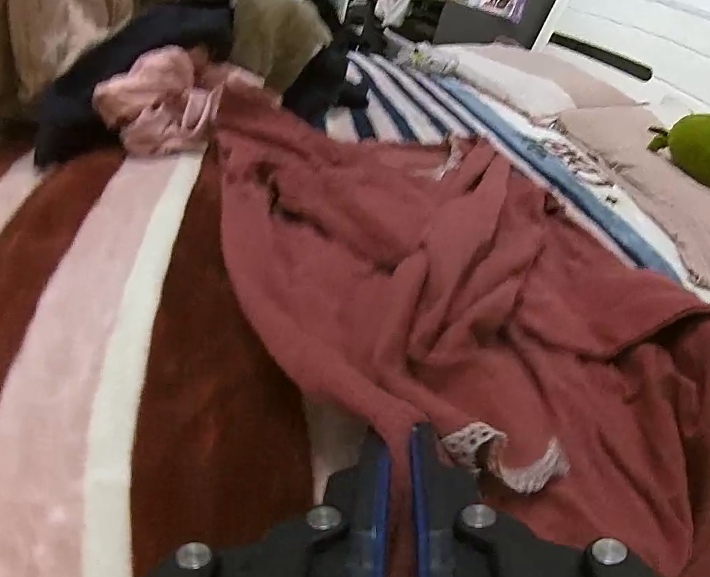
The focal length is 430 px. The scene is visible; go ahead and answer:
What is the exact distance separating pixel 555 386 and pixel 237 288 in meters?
0.179

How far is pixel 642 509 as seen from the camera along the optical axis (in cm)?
14.5

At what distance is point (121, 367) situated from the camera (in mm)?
176

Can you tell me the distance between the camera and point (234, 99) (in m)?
0.381

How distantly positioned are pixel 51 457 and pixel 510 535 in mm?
172

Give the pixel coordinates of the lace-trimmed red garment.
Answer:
(470,287)

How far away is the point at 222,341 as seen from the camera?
203 millimetres

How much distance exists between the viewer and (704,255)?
17.08 inches

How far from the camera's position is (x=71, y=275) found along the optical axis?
0.217 meters

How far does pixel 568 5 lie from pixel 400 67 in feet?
2.632

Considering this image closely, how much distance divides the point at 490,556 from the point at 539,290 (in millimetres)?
232

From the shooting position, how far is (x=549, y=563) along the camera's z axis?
0.197 ft

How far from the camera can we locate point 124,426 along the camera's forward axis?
0.153 m

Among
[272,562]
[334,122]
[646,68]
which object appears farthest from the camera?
[646,68]

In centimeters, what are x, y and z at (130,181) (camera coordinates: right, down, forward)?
(-19.3, -9.4, 31.9)

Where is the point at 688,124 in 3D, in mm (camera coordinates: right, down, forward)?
(636, -345, 592)

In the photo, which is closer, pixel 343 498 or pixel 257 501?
pixel 343 498

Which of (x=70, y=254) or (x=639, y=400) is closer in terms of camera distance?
(x=639, y=400)
